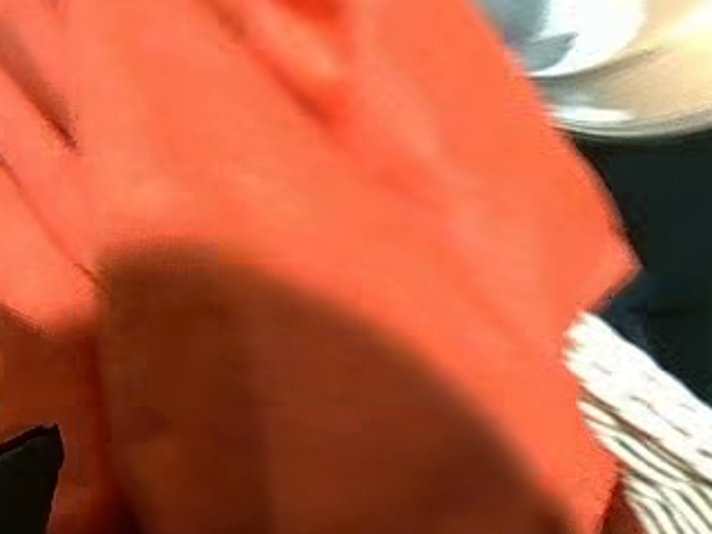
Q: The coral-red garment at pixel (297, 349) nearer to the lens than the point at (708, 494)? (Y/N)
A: Y.
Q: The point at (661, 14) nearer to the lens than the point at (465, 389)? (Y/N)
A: N.
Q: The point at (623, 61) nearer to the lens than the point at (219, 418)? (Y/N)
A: N.
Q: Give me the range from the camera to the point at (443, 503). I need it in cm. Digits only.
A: 10.8
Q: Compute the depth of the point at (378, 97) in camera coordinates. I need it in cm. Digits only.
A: 11.7
